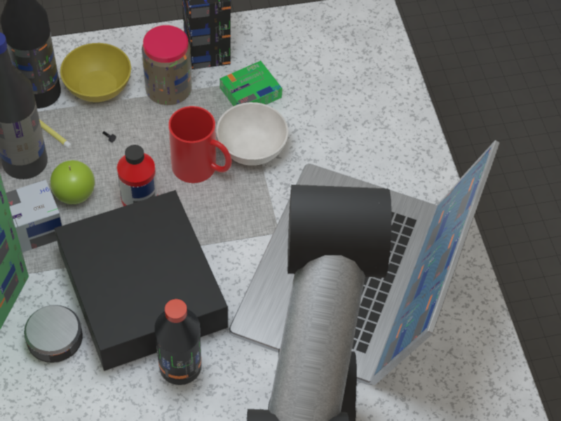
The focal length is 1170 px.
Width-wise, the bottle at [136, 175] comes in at 0.2 ft.
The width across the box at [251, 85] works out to 0.3 ft.
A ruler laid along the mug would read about 0.4 ft.
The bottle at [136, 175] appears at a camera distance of 6.1 ft.
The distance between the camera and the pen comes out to 6.5 ft.
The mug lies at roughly 6.2 ft from the camera.
